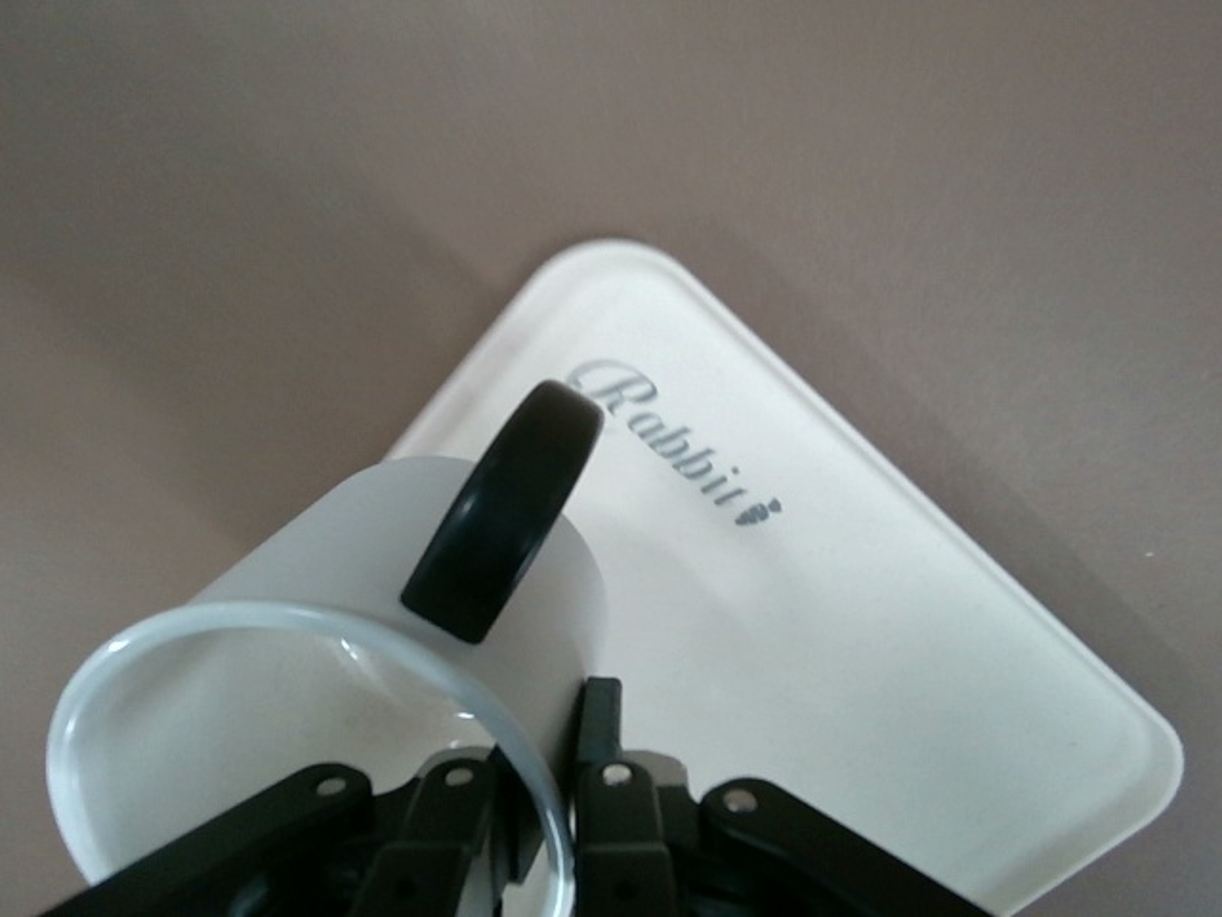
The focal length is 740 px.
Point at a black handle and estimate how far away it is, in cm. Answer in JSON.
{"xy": [506, 507], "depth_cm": 11.4}
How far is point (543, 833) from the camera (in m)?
0.12
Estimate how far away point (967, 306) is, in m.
0.24
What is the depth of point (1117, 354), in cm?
24.5
